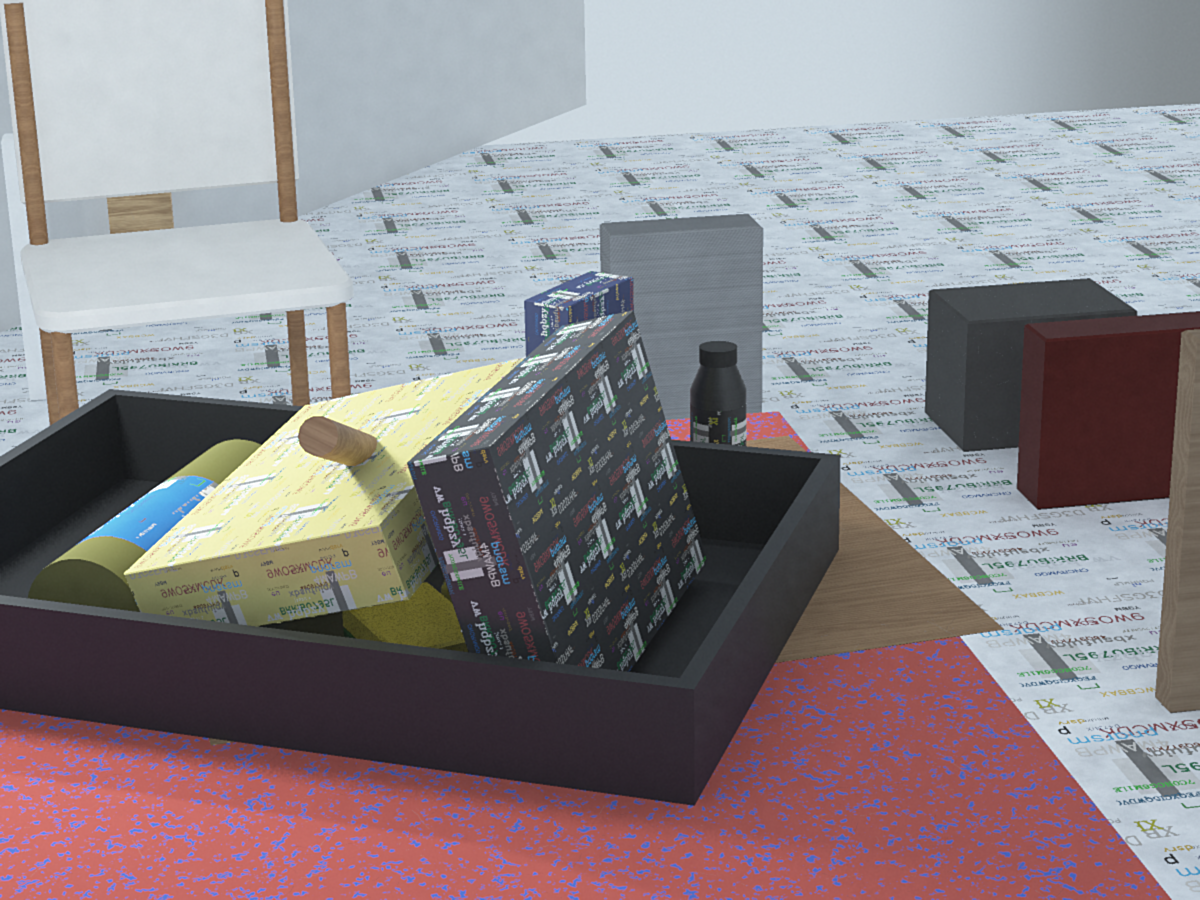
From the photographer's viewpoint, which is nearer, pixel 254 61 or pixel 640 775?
pixel 640 775

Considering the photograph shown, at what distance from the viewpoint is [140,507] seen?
1518 mm

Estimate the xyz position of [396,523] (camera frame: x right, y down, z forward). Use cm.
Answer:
(-12.4, 4.5, 136.5)

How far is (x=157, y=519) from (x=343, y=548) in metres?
0.199

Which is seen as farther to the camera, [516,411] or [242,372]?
[242,372]

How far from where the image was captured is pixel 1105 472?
3525 mm

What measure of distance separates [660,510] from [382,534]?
0.252m

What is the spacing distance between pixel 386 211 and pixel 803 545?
4009mm

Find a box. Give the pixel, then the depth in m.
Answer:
(563, 504), 1.381 m

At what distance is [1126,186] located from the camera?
5.535 meters

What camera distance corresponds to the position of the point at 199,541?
4.696 ft

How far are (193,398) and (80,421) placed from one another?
3.58 inches

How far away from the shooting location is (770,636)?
1.459 m

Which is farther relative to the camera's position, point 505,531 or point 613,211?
point 613,211

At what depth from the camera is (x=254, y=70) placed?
11.151 feet

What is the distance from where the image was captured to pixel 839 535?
66.36 inches

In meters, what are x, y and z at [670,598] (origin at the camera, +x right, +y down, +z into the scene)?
(0.048, 0.101, 1.520)

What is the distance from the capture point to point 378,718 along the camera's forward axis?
1350mm
